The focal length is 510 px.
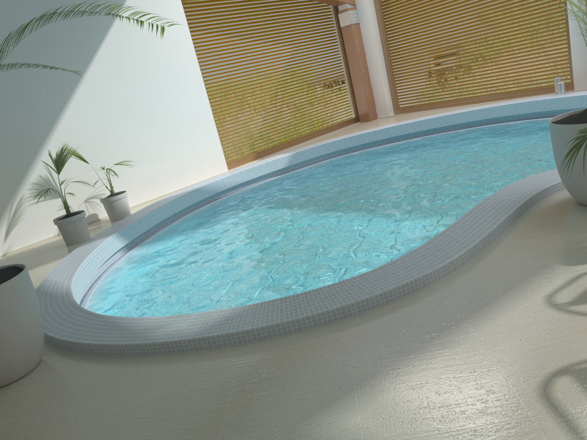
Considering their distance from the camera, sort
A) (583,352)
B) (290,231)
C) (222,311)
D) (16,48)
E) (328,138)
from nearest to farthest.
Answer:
1. (583,352)
2. (222,311)
3. (290,231)
4. (16,48)
5. (328,138)

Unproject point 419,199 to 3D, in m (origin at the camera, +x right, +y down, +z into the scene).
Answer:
(1.46, -0.24, 5.86)

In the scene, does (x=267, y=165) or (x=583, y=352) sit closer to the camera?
(x=583, y=352)

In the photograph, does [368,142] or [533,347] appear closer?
[533,347]

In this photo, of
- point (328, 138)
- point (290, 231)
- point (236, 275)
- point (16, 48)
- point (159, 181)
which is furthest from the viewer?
point (328, 138)

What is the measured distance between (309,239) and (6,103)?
4.83 meters

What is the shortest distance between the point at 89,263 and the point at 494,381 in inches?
181

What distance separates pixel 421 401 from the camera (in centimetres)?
214

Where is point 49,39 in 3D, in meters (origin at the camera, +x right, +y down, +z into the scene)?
(-3.55, -2.63, 7.39)

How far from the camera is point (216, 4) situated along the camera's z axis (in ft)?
32.3

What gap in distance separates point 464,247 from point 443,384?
137 centimetres

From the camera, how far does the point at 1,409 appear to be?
2935mm

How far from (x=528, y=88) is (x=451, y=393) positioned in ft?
30.3

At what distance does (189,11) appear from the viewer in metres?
9.42

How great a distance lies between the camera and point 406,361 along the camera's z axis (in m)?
2.44

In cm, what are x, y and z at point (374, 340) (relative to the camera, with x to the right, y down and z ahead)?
(43, 64, 269)

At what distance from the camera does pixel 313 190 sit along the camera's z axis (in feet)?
24.9

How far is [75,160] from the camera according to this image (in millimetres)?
7710

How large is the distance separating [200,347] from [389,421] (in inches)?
53.6

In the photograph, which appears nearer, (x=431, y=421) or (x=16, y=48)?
(x=431, y=421)

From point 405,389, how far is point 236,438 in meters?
0.77

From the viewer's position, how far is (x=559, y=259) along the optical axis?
3.06m

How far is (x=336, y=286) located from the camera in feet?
10.7
